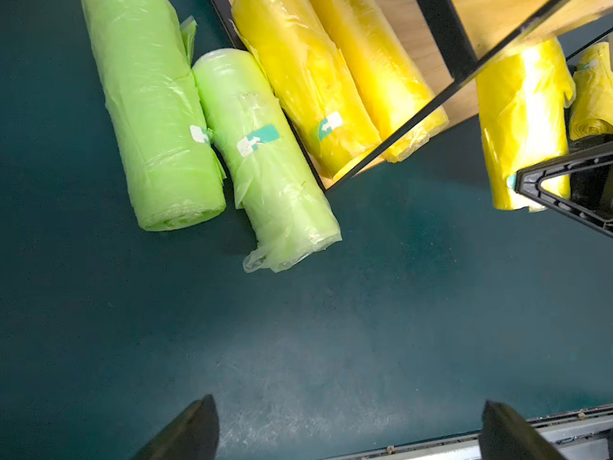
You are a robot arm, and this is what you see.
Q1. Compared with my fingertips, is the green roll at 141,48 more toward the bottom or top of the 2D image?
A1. top

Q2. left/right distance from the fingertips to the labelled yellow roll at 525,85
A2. 112 mm to the right

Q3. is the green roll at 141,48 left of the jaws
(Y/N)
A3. Y

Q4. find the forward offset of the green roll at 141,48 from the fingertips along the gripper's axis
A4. 149 mm

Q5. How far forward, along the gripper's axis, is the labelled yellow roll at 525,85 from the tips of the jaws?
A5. 160 mm

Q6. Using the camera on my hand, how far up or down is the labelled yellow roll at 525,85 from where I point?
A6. 81 mm up

